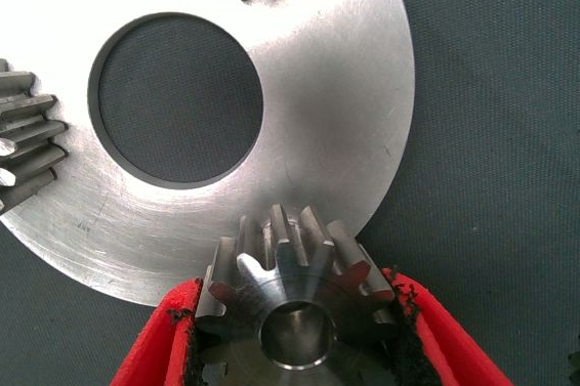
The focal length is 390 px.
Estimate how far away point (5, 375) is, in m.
0.15
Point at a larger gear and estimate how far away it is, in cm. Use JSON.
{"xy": [295, 325], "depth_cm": 8.3}
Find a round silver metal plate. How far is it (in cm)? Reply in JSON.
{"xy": [334, 74], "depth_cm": 11.4}
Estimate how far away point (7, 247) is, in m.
0.13
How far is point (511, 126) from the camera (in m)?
0.13
